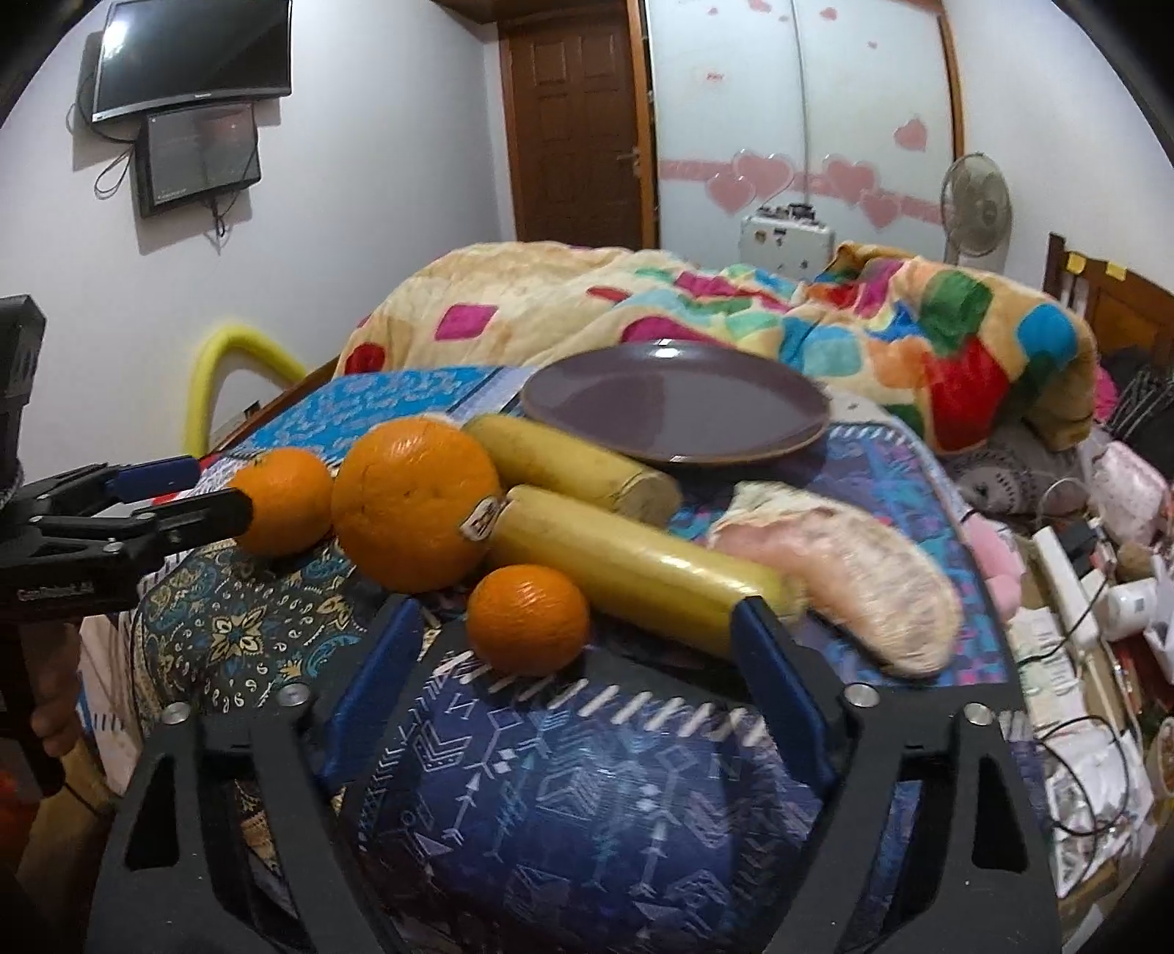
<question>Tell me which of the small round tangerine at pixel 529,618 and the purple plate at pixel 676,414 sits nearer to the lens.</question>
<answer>The small round tangerine</answer>
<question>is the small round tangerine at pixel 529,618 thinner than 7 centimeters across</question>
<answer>Yes</answer>
